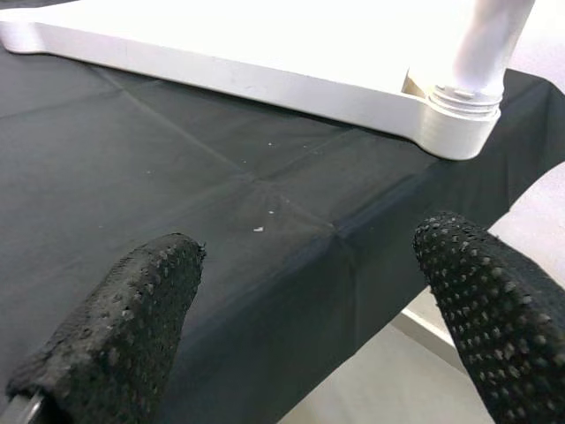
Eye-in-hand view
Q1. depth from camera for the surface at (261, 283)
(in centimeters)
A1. Approx. 16.8 cm.

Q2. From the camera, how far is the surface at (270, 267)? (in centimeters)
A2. Approx. 17.3 cm.

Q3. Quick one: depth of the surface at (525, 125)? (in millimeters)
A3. Approx. 351 mm.

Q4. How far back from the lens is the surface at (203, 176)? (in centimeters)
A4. Approx. 21.7 cm.

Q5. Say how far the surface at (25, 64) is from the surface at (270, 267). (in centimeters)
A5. Approx. 33.7 cm.

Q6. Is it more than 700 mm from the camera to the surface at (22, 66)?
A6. No.

